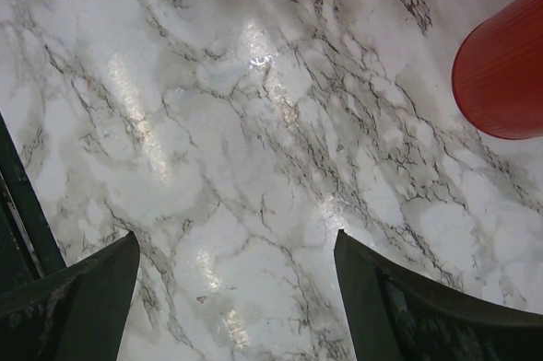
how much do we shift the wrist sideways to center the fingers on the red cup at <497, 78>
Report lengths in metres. 0.18 right
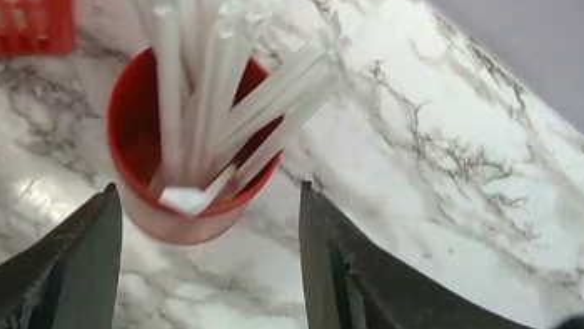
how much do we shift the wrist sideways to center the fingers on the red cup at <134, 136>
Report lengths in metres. 0.06 left
